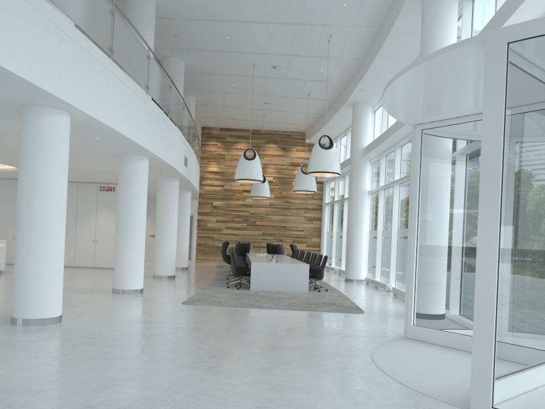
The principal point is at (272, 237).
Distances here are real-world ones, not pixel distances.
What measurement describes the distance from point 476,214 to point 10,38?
5964 millimetres

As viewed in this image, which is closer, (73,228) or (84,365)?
(84,365)

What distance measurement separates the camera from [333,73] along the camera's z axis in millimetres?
15051

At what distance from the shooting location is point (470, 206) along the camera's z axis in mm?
6255

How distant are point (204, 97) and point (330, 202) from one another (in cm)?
770

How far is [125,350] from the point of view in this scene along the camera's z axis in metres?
5.48

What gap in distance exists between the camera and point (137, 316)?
7.77 m

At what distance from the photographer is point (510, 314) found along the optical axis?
3772mm

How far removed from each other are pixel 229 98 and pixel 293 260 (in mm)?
7627

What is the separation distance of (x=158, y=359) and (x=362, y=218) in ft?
39.0

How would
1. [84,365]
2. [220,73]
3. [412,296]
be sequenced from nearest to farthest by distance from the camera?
[84,365], [412,296], [220,73]

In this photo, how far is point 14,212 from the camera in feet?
55.5

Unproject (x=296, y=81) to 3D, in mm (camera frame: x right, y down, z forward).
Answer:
(802, -5261, 15981)

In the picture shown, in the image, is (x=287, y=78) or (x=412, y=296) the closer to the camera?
(x=412, y=296)

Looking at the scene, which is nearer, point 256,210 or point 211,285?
point 211,285

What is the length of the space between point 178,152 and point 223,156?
35.0ft

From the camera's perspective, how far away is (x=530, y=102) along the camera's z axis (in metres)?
3.72

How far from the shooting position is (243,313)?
8515 mm

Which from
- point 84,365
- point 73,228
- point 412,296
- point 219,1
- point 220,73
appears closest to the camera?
point 84,365

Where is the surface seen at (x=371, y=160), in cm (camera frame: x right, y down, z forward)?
(345, -270, 1649)

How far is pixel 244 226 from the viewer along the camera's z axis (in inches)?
918

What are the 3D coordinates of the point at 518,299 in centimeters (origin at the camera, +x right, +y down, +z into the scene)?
(194, 49, 373)

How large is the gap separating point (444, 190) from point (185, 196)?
12.9 m
